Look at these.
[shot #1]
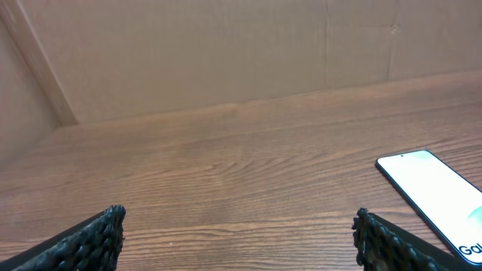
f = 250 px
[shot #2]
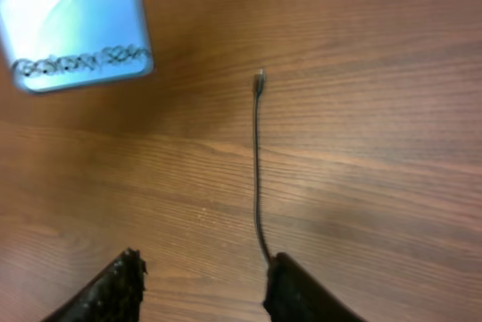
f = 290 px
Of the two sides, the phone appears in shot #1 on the right.
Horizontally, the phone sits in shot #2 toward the left.
